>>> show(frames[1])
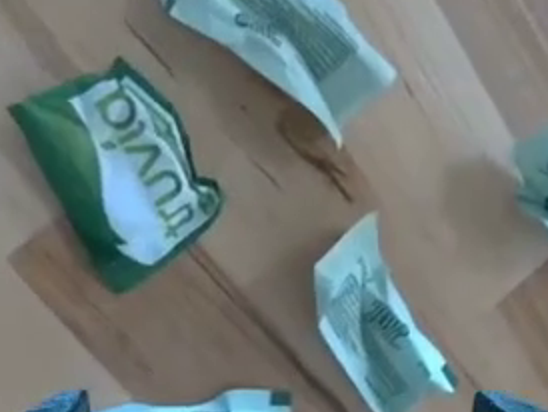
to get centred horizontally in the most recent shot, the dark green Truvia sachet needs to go right.
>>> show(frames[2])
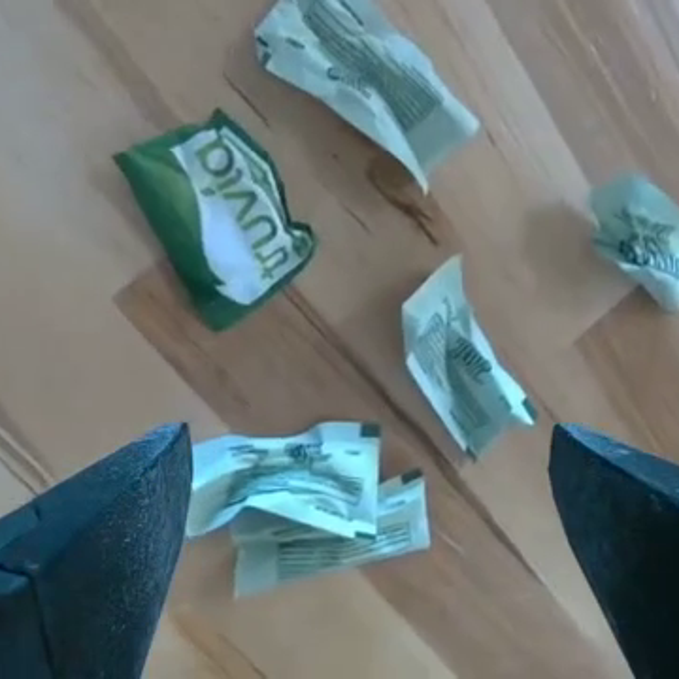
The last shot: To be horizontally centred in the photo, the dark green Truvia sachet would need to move right.
